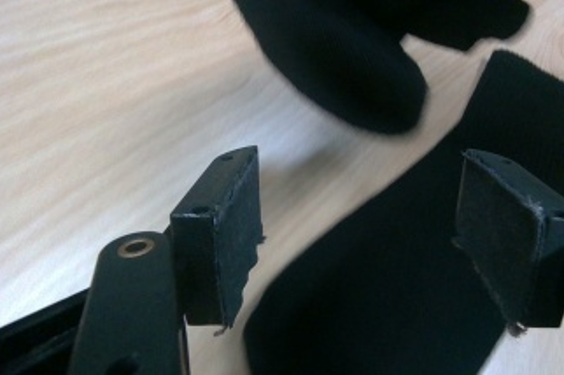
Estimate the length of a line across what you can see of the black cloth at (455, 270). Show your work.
Actual span ≈ 7.4 cm
Endpoints: (378, 194), (498, 312)
Span in the image = √((498 − 378)² + (312 − 194)²) = 168 px
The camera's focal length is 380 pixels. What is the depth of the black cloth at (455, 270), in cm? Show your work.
Distance = focal length × actual span ÷ span in the image = 380 × 7.4 ÷ 168 = 16.7 cm
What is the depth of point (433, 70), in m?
0.26
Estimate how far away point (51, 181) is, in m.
0.16
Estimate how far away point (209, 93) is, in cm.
20.3
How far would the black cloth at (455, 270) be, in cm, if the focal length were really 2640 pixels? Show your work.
Distance = focal length × actual span ÷ span in the image = 2640 × 7.4 ÷ 168 = 116.3 cm
